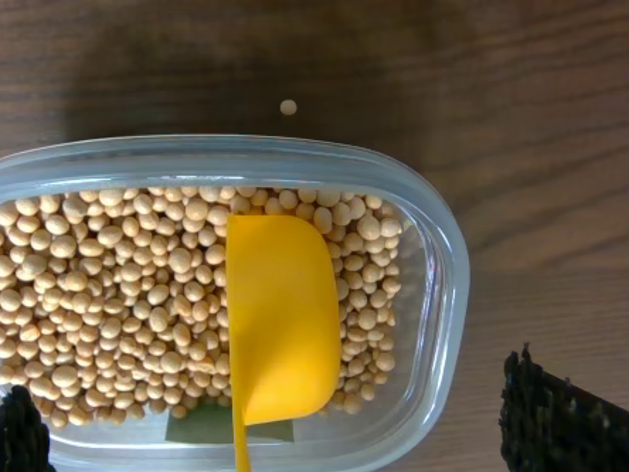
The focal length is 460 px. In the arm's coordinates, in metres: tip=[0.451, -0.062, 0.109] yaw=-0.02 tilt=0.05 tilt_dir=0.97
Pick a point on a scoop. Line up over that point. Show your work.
Scoop: at (281, 282)
Where the gripper would land: (253, 332)
Error right in the picture ≈ 0.009 m
Error up in the picture ≈ 0.011 m
Picture right, in the arm's axes = (cos(yaw), sin(yaw)) = (cos(-0.02), sin(-0.02)) = (1.000, -0.020)
Picture up, in the arm's axes = (-sin(yaw), cos(yaw)) = (0.020, 1.000)
Move = error right * picture right + error up * picture up = 0.009 * (1.000, -0.020) + 0.011 * (0.020, 1.000) = (0.009, 0.011) m
Target = tip + move = (0.451, -0.062) + (0.009, 0.011) = (0.460, -0.051) m
Distance to move = sqrt(0.009^2 + 0.011^2) = 0.014 m
Lined up before moving (within 0.02 m)? 0.014 < 0.02, so yes
